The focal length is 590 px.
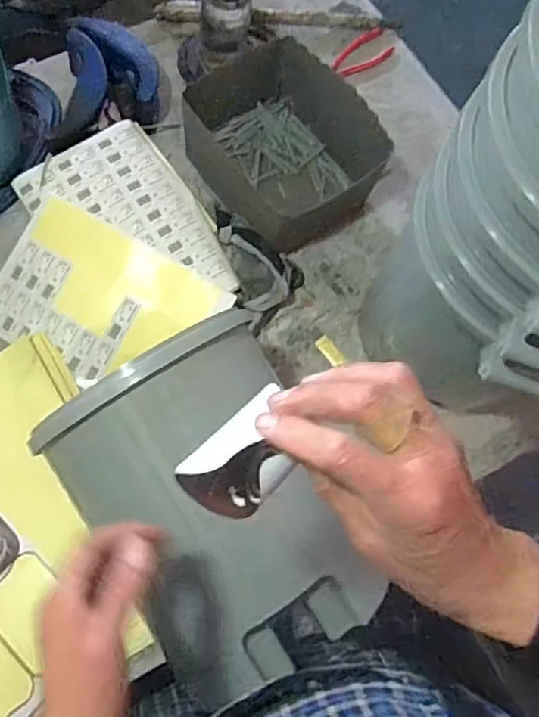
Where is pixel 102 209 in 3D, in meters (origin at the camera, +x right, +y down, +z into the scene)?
(-0.215, -0.193, 0.721)

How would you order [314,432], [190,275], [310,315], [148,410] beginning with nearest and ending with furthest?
[314,432] < [148,410] < [190,275] < [310,315]

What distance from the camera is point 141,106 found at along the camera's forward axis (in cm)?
77.6

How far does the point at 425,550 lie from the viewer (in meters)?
0.273

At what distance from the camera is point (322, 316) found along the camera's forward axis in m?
0.769

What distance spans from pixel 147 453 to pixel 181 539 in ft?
0.223

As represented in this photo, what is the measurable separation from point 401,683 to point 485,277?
28.4 cm

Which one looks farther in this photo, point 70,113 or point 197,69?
point 197,69

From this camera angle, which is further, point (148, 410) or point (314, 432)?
point (148, 410)

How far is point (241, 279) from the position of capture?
0.740 m

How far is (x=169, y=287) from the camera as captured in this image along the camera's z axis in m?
0.700

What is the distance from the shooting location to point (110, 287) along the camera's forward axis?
701 mm

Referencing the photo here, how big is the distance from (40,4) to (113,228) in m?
1.236

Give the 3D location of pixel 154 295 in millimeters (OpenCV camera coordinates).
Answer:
(-141, -79, 701)

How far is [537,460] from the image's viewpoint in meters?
1.277

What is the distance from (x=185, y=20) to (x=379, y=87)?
0.317 m

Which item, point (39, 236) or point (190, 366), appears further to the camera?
point (39, 236)

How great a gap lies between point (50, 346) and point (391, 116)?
58.6cm

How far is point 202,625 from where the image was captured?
1.544 feet

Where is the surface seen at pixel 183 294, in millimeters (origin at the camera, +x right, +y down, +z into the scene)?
(-106, -79, 702)

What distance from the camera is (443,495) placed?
0.862 ft

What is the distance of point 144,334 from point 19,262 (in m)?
0.187

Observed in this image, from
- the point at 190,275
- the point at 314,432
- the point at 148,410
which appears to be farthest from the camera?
the point at 190,275
